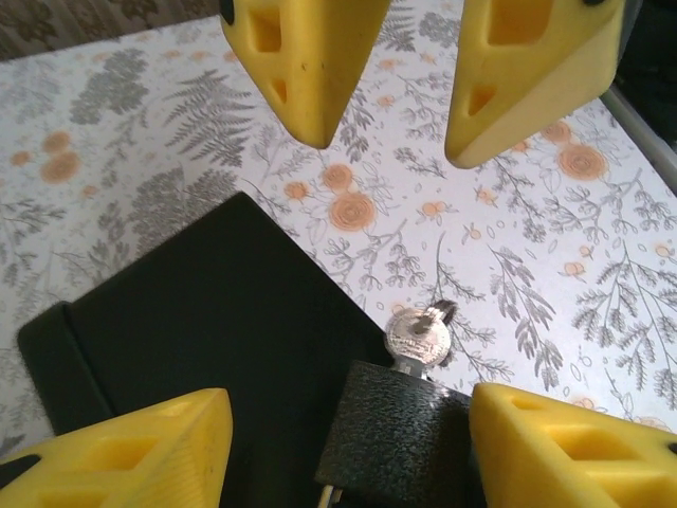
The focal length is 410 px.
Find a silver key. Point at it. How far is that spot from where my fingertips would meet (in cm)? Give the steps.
Where the fingertips would meet: pixel (350, 405), depth ≈ 9.4 cm
Silver key: pixel (417, 332), depth ≈ 10.7 cm
Ahead = object depth - fingertip depth = 10.7 - 9.4 = 1.3 cm
Right of the fingertips ≈ 1.8 cm
Down from the fingertips ≈ -1.4 cm
Distance = √(ahead² + right² + down²) = √(1.3² + 1.8² + (-1.4)²) = 2.6 cm
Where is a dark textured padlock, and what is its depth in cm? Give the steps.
Position in the image: (396, 452)
Opposite edges: (333, 423), (467, 461)
Span in the image = √((467 - 333)² + (461 - 423)²) = 139 px
Real span ≈ 3.1 cm
Depth = focal length · real span / span in the image = 410 · 3.1 / 139 = 9.1 cm
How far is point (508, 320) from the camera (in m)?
0.29
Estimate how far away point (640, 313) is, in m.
0.28
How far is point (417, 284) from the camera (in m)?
0.31
